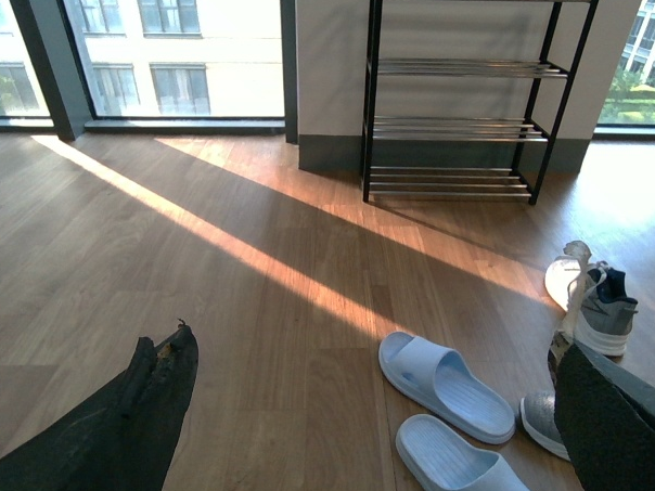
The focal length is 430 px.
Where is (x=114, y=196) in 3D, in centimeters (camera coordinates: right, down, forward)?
(-62.2, -14.2, 126.2)

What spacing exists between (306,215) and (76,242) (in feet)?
1.870

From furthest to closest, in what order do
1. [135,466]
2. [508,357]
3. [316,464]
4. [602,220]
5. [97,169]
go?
[97,169] > [602,220] > [508,357] > [316,464] > [135,466]

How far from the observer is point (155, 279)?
922mm

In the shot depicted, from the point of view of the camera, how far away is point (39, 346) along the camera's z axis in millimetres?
760

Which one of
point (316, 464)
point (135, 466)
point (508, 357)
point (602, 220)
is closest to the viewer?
point (135, 466)

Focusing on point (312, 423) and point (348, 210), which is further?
point (348, 210)

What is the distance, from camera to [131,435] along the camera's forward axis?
0.239ft

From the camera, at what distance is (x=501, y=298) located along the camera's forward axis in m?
0.867

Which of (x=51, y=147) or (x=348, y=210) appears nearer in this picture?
(x=348, y=210)

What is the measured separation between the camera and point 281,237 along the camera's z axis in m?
1.057

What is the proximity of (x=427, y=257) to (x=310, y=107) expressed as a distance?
0.625 meters

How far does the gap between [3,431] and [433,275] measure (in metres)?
0.785

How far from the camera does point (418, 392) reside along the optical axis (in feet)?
2.194

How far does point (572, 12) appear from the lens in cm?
115.9

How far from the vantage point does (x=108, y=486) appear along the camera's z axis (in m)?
0.068

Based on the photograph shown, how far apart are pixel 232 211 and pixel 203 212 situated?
0.080 m

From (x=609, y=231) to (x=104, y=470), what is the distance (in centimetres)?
125.8

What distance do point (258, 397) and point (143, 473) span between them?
2.094ft

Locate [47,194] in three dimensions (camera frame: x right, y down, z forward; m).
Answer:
(-0.833, -0.151, 1.282)

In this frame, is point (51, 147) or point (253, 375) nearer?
point (253, 375)

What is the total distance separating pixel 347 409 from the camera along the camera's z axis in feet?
2.164

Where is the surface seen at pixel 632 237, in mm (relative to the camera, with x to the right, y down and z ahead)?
(753, -18, 1052)
